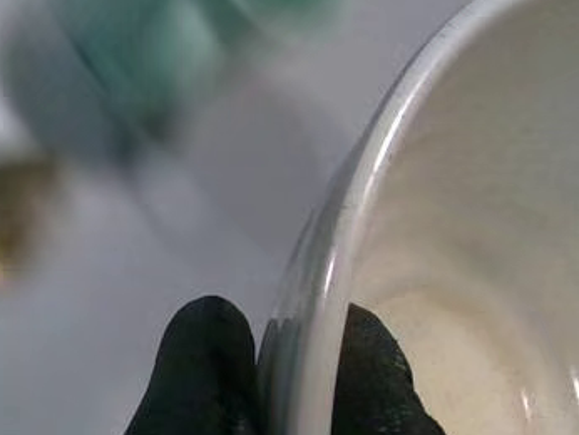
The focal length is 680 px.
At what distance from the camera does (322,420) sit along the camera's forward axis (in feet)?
0.208

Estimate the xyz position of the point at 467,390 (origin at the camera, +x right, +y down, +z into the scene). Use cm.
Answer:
(3.9, 3.9, 15.3)

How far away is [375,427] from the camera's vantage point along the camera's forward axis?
0.209ft

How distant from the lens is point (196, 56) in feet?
0.741

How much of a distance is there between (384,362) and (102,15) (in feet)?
0.665

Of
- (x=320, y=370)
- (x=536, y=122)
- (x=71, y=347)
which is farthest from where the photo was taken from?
(x=71, y=347)

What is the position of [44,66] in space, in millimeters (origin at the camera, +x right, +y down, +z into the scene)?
(-90, -55, 245)

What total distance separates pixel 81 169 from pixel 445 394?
0.519ft

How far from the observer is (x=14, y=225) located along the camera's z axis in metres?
0.220

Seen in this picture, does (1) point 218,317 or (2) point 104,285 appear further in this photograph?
(2) point 104,285

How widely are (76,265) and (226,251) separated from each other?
2.91 inches

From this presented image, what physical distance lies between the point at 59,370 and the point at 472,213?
14.7cm

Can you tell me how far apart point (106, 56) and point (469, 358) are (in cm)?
16.7

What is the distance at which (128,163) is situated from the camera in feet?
0.861

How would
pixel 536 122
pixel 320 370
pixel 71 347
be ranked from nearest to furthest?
1. pixel 320 370
2. pixel 536 122
3. pixel 71 347

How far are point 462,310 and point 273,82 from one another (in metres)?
0.208

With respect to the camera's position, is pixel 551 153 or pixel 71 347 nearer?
pixel 551 153

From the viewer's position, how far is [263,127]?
325mm

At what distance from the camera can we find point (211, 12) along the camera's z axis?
0.212 m

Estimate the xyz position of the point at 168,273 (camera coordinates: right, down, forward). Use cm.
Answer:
(-4.8, 2.2, 26.4)

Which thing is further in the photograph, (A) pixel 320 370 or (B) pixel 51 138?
(B) pixel 51 138

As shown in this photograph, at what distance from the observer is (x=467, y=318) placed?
6.12 inches

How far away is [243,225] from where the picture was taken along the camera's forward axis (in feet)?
0.989
